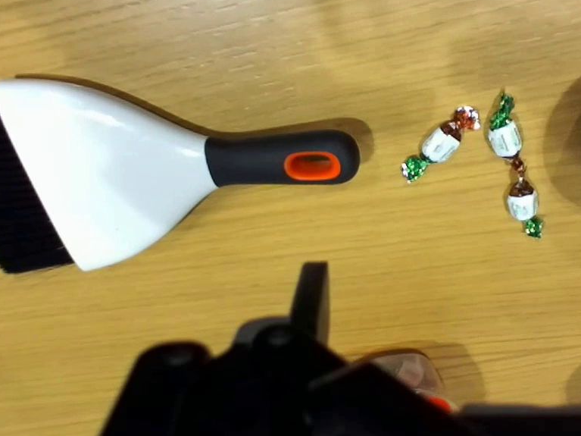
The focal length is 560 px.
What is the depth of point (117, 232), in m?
0.40
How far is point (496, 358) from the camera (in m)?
0.49
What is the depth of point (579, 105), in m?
0.37
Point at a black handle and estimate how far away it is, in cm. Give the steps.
Location: (306, 157)
Edge pixels: (207, 159), (359, 156)
Size in the image = sqrt((359 - 207)**2 + (159 - 156)**2) = 152 px
Actual size ~ 10.1 cm
Depth = focal length * actual size / size in the image = 560 * 10.1 / 152 = 37.2 cm
